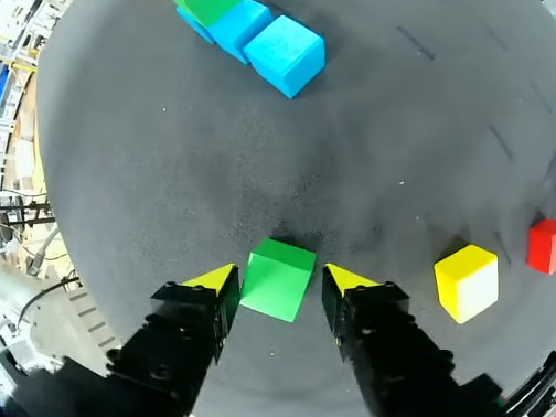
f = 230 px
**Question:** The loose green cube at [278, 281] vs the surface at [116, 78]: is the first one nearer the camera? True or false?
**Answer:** true

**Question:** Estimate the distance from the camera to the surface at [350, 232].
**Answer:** The camera is 12.4 centimetres from the surface at [350, 232].

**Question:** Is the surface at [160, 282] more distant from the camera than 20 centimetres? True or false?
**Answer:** false

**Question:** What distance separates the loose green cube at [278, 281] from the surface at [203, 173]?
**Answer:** Approximately 8.0 centimetres.

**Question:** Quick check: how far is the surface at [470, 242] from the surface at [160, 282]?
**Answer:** Roughly 21.7 centimetres.

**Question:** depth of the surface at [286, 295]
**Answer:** Somewhere near 10.3 centimetres.

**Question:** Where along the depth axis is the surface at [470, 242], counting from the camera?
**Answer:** Approximately 10.7 centimetres.

